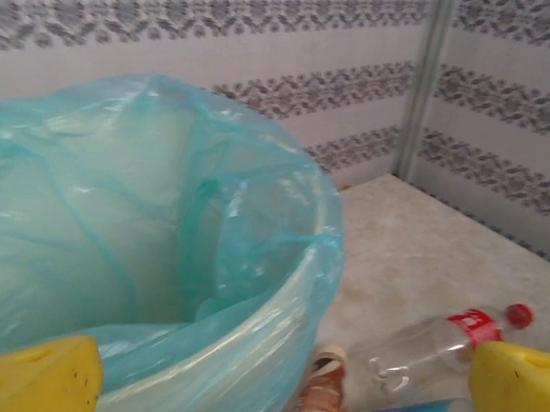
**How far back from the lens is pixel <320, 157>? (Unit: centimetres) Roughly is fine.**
78

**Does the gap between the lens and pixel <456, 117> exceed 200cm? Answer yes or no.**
no

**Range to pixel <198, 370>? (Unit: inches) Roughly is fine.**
5

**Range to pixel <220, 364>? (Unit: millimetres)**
140

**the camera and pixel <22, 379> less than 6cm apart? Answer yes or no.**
no

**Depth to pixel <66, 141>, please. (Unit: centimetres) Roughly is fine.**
29

